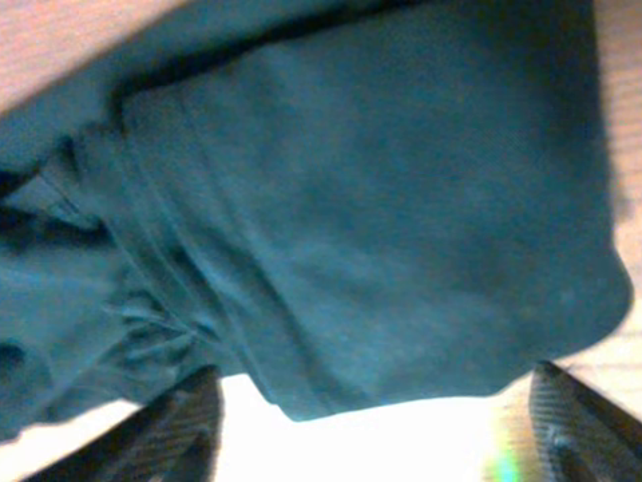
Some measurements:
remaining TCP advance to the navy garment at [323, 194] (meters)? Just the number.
0.087

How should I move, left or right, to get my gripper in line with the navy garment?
left

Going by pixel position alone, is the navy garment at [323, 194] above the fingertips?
yes

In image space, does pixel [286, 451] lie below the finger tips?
yes

